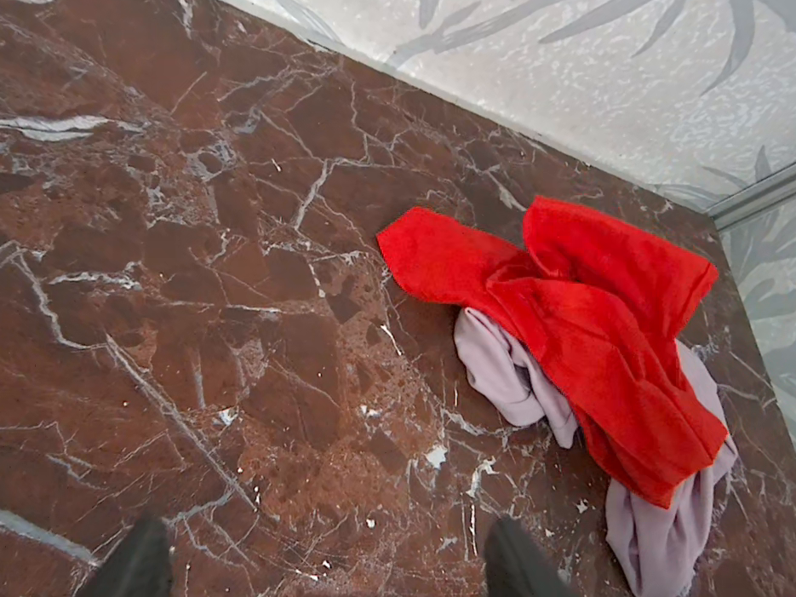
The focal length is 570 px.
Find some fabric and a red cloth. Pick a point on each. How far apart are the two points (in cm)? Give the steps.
Fabric: at (506, 375), depth ≈ 48.7 cm
Red cloth: at (597, 298), depth ≈ 47.4 cm
Offset across the image ≈ 9.5 cm
Depth offset = 48.7 - 47.4 = 1.3 cm
Distance = √(offset across the image² + depth offset²) = √(9.5² + 1.3²) = 9.6 cm
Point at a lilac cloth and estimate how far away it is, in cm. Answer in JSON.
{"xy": [659, 539], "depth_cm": 50.6}
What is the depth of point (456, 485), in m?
0.448
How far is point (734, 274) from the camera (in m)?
0.880
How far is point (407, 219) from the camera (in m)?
0.521
